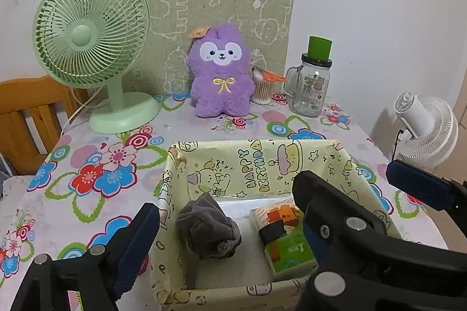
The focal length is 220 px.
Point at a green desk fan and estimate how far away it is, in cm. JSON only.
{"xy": [90, 28], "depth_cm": 24.0}
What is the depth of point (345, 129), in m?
0.459
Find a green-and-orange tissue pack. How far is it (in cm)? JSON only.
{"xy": [284, 241], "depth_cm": 17.7}
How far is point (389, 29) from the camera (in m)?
0.495
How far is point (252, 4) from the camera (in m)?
0.447
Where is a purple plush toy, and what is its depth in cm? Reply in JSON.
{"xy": [221, 74], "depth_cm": 42.9}
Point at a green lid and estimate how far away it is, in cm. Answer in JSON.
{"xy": [319, 48], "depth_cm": 40.4}
